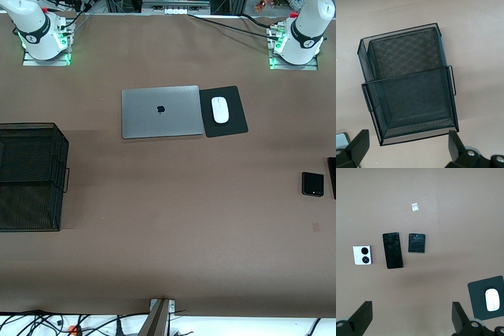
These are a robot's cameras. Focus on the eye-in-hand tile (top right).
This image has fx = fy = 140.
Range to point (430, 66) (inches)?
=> 20.3 in.
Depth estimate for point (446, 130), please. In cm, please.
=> 42.2 cm.
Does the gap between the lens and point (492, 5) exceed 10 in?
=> Yep.
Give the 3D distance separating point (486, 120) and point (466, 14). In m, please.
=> 0.420 m.
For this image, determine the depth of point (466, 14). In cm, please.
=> 47.9 cm.
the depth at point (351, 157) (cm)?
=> 11.2 cm.
